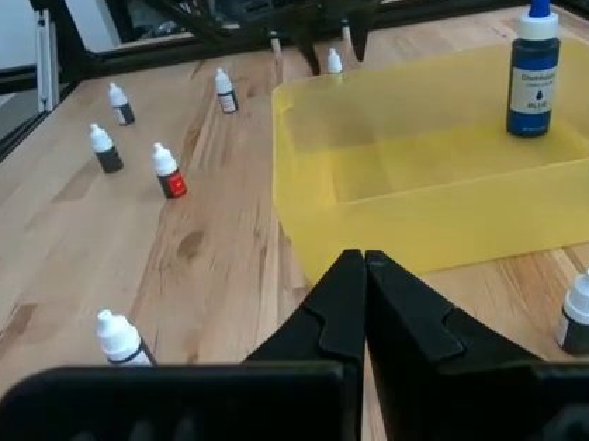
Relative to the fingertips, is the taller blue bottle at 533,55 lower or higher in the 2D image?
Higher
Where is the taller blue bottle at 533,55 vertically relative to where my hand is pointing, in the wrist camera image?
Up 2.9 centimetres
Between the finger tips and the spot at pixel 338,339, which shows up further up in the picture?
The finger tips
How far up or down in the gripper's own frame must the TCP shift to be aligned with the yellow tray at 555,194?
Down 3.4 centimetres
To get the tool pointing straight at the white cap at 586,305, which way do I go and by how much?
Right 10.7 centimetres and down 6.2 centimetres
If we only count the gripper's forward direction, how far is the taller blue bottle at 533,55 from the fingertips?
About 26.7 centimetres
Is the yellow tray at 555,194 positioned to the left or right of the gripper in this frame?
Right
